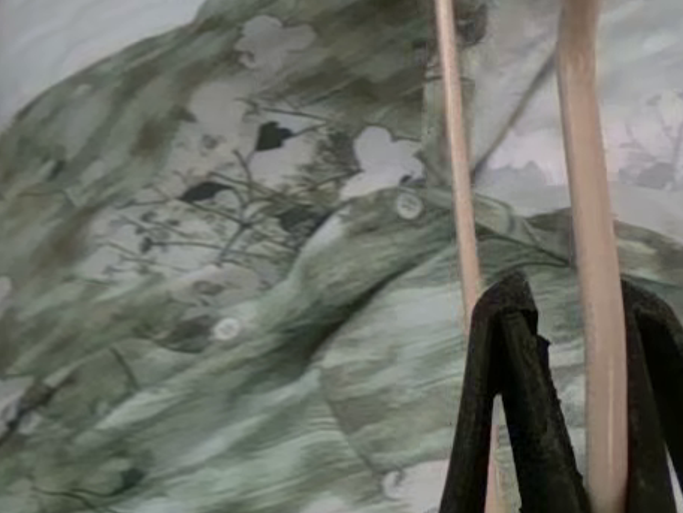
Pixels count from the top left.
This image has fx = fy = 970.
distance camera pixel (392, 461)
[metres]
0.346 metres
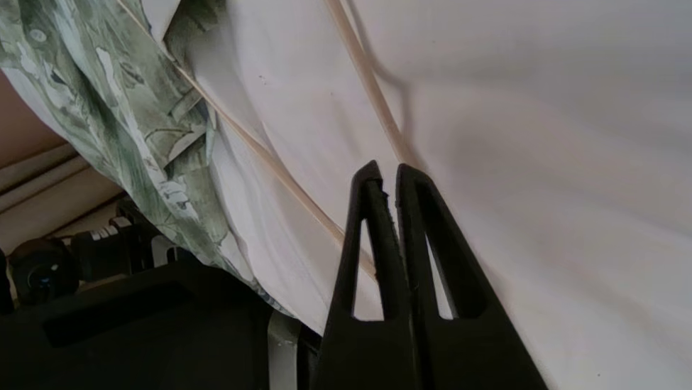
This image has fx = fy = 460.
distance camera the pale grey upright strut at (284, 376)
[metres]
0.454 metres
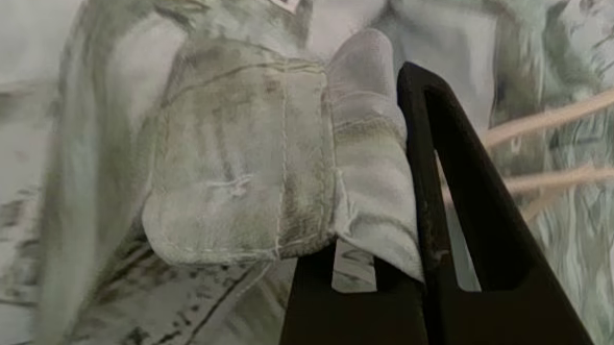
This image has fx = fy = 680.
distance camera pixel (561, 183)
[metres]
0.350 metres
